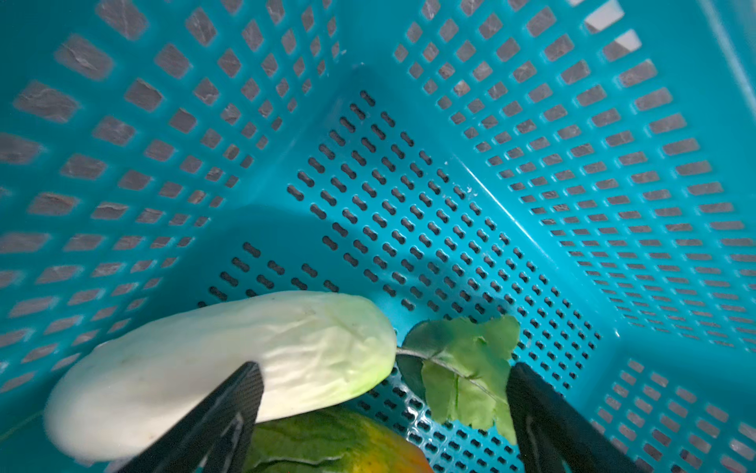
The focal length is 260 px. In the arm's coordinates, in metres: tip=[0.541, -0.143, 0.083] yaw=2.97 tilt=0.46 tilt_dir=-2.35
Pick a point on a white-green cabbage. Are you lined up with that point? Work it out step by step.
White-green cabbage: at (228, 361)
Spot straight below the gripper: (363, 340)
Offset right in the picture ≈ -0.055 m
Offset up in the picture ≈ 0.001 m
Picture right, in the arm's axes = (cos(yaw), sin(yaw)) = (cos(2.97), sin(2.97)) = (-0.985, 0.171)
Picture up, in the arm's axes = (-sin(yaw), cos(yaw)) = (-0.171, -0.985)
Move = offset right * picture right + offset up * picture up = -0.055 * (-0.985, 0.171) + 0.001 * (-0.171, -0.985) = (0.054, -0.010) m
Target = tip + move = (0.541, -0.143) + (0.054, -0.010) = (0.595, -0.153) m
Distance to move = sqrt(0.054^2 + (-0.010)^2) = 0.055 m
Lined up (within 0.02 m)? 0.055 >= 0.02, so no
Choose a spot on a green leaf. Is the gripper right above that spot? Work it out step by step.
Green leaf: at (462, 364)
Spot straight below the gripper: (363, 340)
Offset right in the picture ≈ 0.048 m
Offset up in the picture ≈ -0.016 m
Picture right, in the arm's axes = (cos(yaw), sin(yaw)) = (cos(2.97), sin(2.97)) = (-0.985, 0.171)
Picture up, in the arm's axes = (-sin(yaw), cos(yaw)) = (-0.171, -0.985)
Move = offset right * picture right + offset up * picture up = 0.048 * (-0.985, 0.171) + (-0.016) * (-0.171, -0.985) = (-0.045, 0.024) m
Target = tip + move = (0.541, -0.143) + (-0.045, 0.024) = (0.496, -0.119) m
Distance to move = sqrt((-0.045)^2 + 0.024^2) = 0.051 m
Lined up (within 0.02 m)? 0.051 >= 0.02, so no
